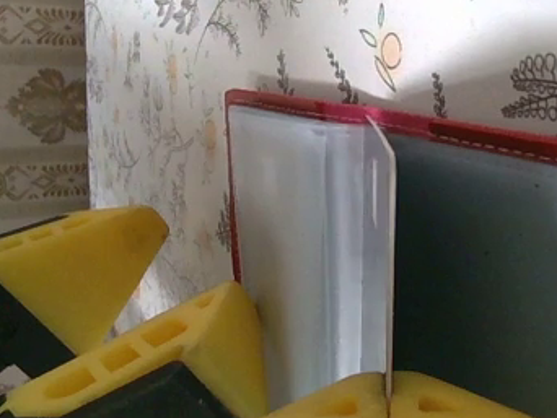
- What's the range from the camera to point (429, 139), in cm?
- The camera is 11.2 cm from point (429, 139).
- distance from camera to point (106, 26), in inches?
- Looks like 17.0 in.
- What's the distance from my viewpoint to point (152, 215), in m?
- Estimated at 0.260 m.
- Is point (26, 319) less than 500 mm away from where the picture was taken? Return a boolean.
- True
